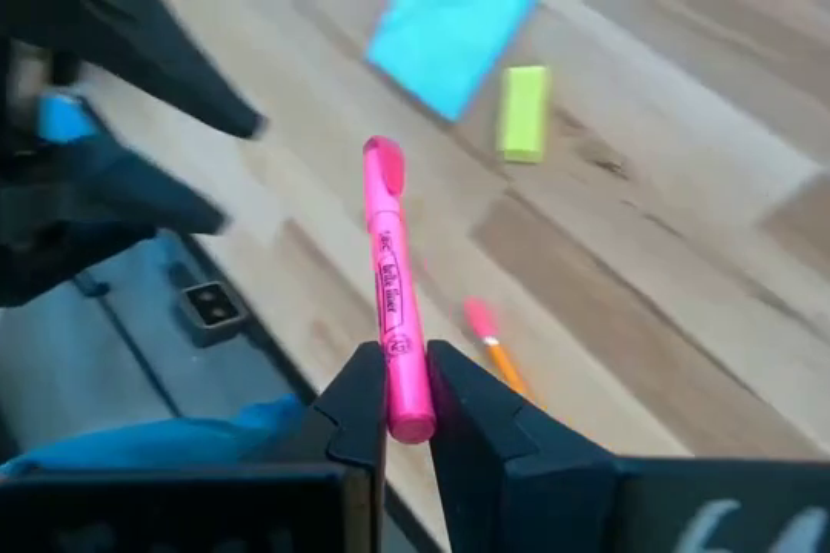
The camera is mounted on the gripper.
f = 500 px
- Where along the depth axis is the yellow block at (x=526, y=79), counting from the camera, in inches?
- That's 10.6 in.
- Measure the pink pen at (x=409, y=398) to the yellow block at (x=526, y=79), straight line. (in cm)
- Close to 23.7 cm.
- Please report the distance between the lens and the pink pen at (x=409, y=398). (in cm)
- The camera is 9.1 cm from the pink pen at (x=409, y=398).
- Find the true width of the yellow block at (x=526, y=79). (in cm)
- Somewhere near 2.5 cm.
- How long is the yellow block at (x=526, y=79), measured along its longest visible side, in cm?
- My estimate is 5.0 cm.
